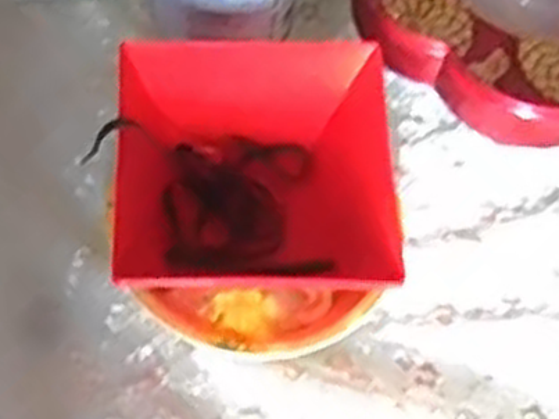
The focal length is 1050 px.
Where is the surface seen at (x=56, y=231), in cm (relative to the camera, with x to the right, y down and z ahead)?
(-18.3, 1.8, 84.7)

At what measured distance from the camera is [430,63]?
0.87 meters

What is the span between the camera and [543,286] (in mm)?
865

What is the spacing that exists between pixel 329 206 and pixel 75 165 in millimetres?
209

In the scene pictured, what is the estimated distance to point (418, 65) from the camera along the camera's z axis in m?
0.88

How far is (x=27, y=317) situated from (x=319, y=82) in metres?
0.30

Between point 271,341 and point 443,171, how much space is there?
0.22 metres

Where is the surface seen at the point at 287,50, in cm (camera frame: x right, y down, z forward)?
(0.6, -12.5, 83.1)

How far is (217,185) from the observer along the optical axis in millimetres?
846

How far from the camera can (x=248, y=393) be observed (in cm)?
79.0

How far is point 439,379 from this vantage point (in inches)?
32.17

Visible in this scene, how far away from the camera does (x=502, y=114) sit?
86.8 centimetres

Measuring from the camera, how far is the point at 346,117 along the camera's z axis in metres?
0.84

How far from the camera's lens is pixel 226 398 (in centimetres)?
78.8

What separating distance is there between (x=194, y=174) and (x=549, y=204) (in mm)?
293

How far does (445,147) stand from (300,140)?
0.443 ft

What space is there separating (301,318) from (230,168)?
0.13 m

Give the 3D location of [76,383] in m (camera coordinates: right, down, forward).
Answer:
(-0.155, 0.133, 0.795)

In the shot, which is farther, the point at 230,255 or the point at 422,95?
the point at 422,95

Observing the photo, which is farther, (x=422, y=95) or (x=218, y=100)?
(x=422, y=95)

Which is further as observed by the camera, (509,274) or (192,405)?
(509,274)
